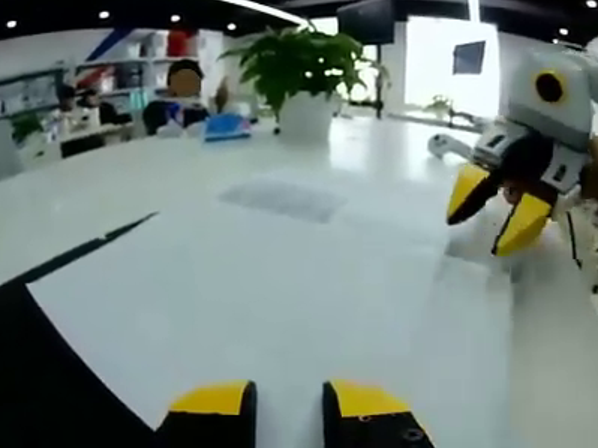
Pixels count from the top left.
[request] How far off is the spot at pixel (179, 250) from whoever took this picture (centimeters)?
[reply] About 23 centimeters.
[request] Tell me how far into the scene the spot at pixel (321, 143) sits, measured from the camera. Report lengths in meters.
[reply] About 0.78 meters.
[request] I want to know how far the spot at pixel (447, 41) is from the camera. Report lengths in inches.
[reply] About 166 inches.
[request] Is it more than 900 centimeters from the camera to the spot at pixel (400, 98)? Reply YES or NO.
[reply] NO.
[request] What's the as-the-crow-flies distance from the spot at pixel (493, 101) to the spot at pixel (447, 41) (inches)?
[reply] About 49 inches.
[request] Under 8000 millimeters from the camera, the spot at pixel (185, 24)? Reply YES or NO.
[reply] YES.
